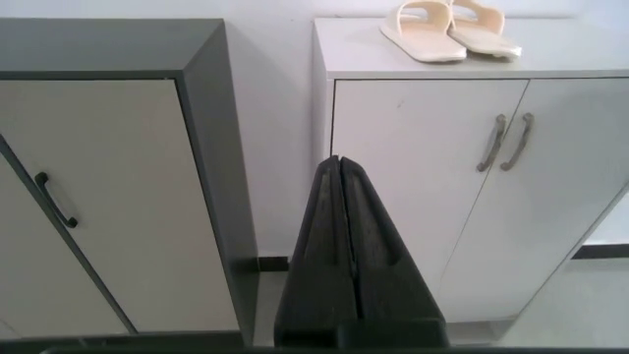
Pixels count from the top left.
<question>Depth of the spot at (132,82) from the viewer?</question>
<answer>Depth: 34.4 centimeters.</answer>
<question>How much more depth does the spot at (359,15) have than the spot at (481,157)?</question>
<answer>10.4 centimeters, approximately.</answer>
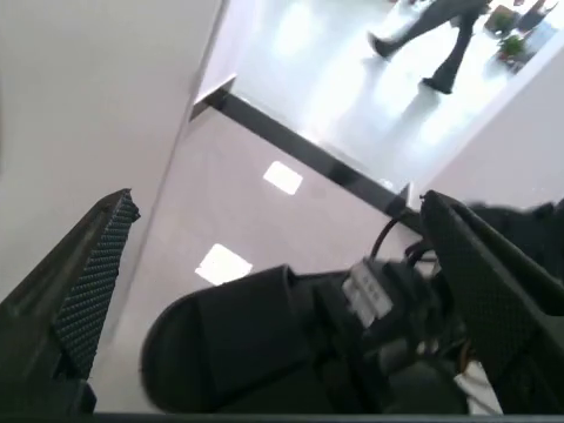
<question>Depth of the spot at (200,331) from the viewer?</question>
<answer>Depth: 30.2 centimeters.</answer>
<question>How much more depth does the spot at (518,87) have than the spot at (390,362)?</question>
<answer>85.7 centimeters, approximately.</answer>
